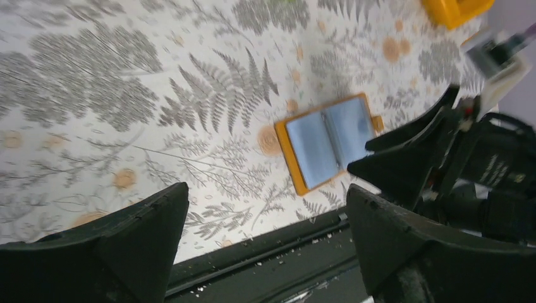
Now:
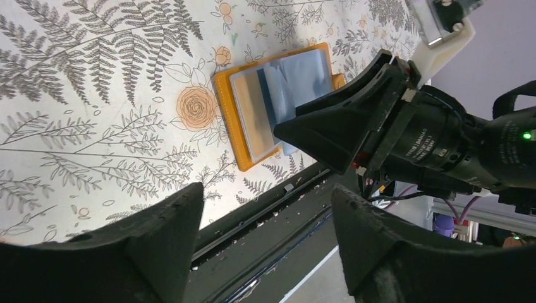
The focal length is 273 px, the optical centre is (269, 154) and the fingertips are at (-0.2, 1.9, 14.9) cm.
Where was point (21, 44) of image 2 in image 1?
[181, 97]
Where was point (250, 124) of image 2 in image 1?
[309, 156]
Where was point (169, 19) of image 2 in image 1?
[258, 83]
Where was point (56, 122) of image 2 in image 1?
[189, 141]
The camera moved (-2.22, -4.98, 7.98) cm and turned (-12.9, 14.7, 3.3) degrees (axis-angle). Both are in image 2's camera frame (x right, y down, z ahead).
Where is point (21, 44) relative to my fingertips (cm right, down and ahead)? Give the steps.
Same point in image 1: (181, 97)
Lens distortion: small
Corrected for the turn = (181, 97) rotated by (12.9, -14.7, -3.3) degrees = (77, 24)
Shift in x = 77 - 21 = 56 px
Pixels from centre = 77 - 269 = -192 px
Depth = (focal length * move right - pixels from centre * move ahead) / shift = (273 * (-2.22) - (-192) * 7.98) / 56 = (-606.06 - (-1532.16)) / 56 = 926.1 / 56 = 16.5 cm
Right of the camera: about -15.2 cm
Down from the camera: about -6.7 cm
Offset = (right, down, depth) - fingertips = (-15.2, -6.7, 16.5) - (-0.2, 1.9, 14.9) = (-15.0, -8.6, 1.6) cm
Between the fingers? no
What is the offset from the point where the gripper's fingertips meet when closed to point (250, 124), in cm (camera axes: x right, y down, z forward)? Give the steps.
Same point in image 1: (309, 156)
Lens distortion: small
Corrected for the turn = (309, 156) rotated by (12.9, -14.7, -3.3) degrees = (237, 93)
Shift in y = 93 - 124 = -31 px
Pixels from centre = 93 - 154 = -61 px
Depth = (focal length * move down - pixels from centre * move ahead) / shift = (273 * (-4.98) - (-61) * 7.98) / (-31) = (-1359.54 - (-486.78)) / (-31) = -872.76 / (-31) = 28.2 cm
Right of the camera = (x - centre x) * depth / focal length = (250 - 269) * 28.2 / 273 = -2.0 cm
Down from the camera = (y - centre y) * depth / focal length = (124 - 154) * 28.2 / 273 = -3.1 cm
Offset = (right, down, depth) - fingertips = (-2.0, -3.1, 28.2) - (-0.2, 1.9, 14.9) = (-1.8, -5.0, 13.3) cm
Between the fingers? no
